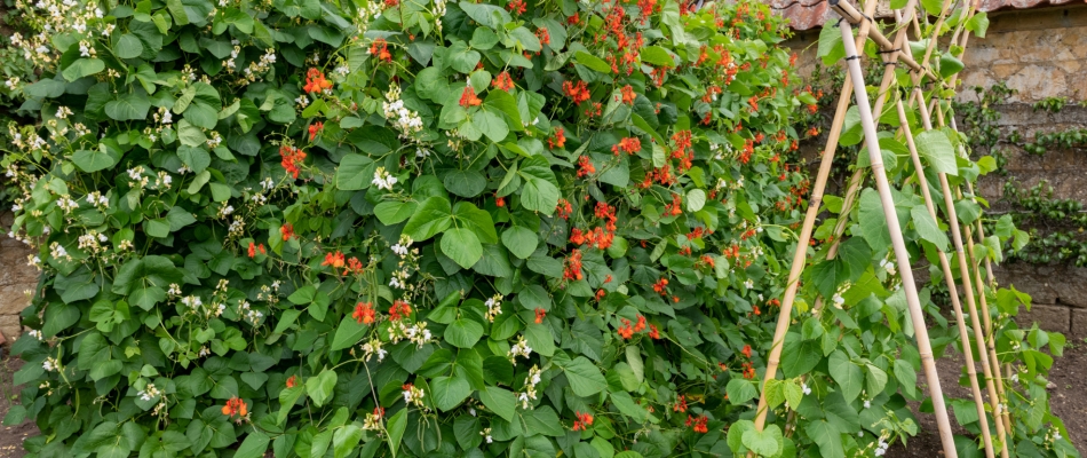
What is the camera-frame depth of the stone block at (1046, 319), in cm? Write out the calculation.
Edges: (1016, 316), (1070, 325)
Actual size parallel to the image plane ≈ 35.7 cm
Size in pixels = √((1070 − 1016)² + (325 − 316)²) = 55 px
Focal length ≈ 670 px
Distance from the camera = focal length × actual size ÷ size in pixels = 670 × 35.7 ÷ 55 = 434.9 cm
